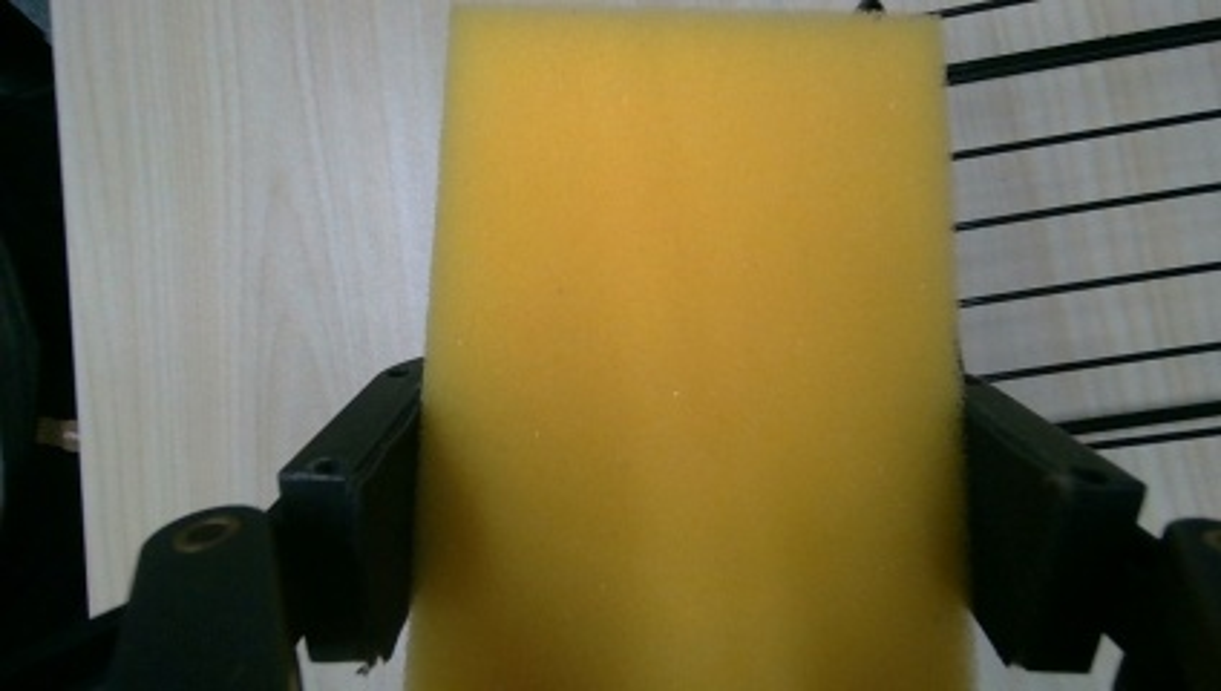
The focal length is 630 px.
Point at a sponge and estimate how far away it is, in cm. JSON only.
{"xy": [692, 346], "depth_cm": 6.7}
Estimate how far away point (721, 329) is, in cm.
6.8
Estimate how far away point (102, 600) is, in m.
0.185
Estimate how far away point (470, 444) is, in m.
0.068
